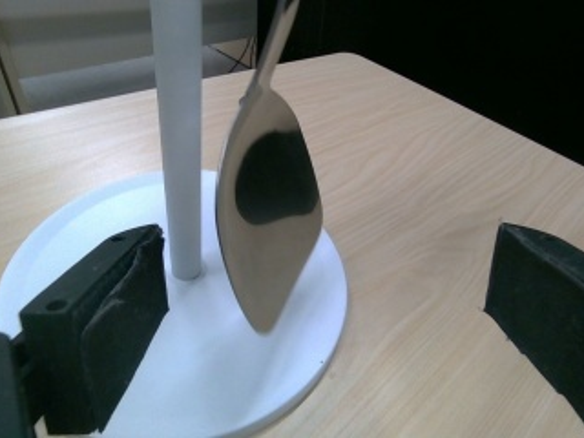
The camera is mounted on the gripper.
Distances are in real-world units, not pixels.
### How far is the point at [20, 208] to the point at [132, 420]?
~19 cm

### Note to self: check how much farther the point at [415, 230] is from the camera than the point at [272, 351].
~11 cm

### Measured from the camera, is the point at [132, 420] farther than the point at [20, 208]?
No

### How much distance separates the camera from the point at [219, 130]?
~40 cm

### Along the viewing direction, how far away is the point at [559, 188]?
~41 cm

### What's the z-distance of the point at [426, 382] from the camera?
~23 cm

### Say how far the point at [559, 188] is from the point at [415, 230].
~20 cm

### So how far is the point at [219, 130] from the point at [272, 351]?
~25 cm

